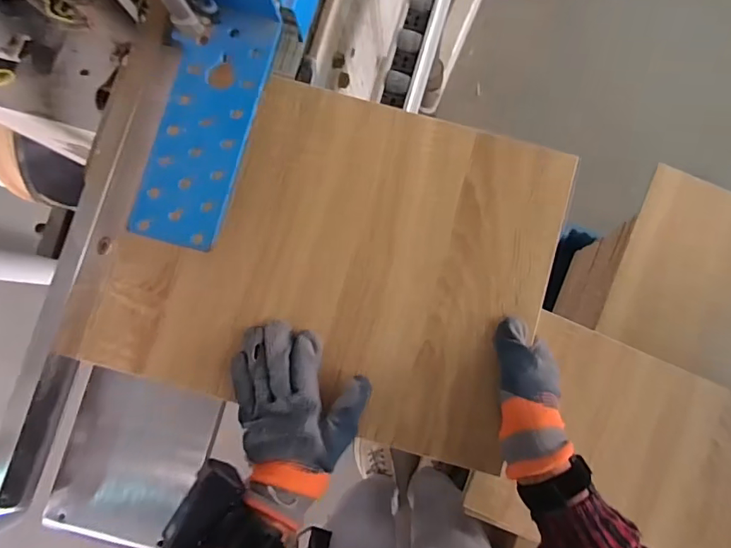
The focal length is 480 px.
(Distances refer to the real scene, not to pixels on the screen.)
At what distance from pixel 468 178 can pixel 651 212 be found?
19.37 inches

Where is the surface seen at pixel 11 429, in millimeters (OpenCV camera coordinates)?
(-306, 136, 456)

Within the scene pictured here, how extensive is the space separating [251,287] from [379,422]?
0.186m

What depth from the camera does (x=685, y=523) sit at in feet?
2.256

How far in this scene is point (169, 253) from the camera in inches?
19.99

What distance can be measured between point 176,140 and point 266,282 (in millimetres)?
154

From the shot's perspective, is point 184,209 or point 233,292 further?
point 233,292

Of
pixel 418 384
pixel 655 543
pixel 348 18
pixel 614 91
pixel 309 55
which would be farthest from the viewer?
pixel 614 91

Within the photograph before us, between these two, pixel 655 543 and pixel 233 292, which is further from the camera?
pixel 655 543

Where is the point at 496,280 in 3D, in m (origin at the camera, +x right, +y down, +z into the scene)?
(0.132, 0.006, 0.473)

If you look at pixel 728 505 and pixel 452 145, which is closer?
pixel 452 145

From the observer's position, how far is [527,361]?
431 mm

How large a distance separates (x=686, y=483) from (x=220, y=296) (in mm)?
734

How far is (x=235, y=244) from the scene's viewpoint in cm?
50.9

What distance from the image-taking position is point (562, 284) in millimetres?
1170

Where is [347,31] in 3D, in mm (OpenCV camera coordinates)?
(-21, -308, 622)

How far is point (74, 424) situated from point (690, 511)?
0.833 metres

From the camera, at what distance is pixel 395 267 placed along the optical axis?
488mm

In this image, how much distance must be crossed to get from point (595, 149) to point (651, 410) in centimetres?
89.5

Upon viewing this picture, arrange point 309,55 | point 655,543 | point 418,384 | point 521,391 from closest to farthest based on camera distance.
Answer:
point 521,391 < point 418,384 < point 309,55 < point 655,543

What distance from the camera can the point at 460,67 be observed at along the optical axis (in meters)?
1.388

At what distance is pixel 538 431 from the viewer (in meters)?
0.401

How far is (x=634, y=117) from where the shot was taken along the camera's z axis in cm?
122.1
